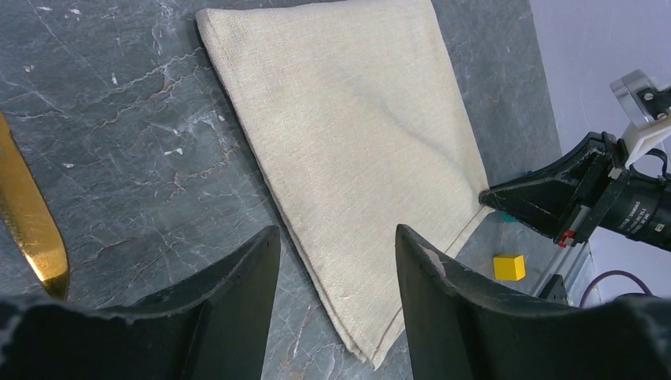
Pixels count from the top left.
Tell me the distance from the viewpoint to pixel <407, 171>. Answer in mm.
Approx. 308 mm.
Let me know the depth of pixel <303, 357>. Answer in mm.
Approx. 218 mm.
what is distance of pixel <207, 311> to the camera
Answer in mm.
Approx. 68 mm.
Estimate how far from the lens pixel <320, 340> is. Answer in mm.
Approx. 227 mm.
